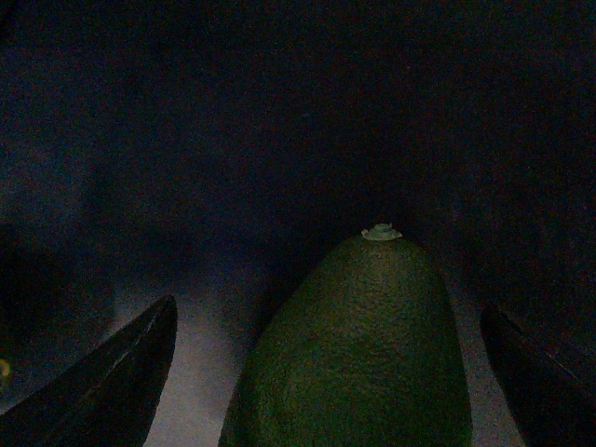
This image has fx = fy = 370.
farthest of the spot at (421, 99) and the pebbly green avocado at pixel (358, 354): The spot at (421, 99).
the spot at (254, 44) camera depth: 12.2 centimeters.
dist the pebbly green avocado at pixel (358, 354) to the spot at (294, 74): 9.1 centimeters.
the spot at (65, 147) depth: 12.0 centimeters.
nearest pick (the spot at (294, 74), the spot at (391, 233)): The spot at (391, 233).
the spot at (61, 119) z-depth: 12.1 centimeters.
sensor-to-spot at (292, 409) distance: 6.9 centimeters.
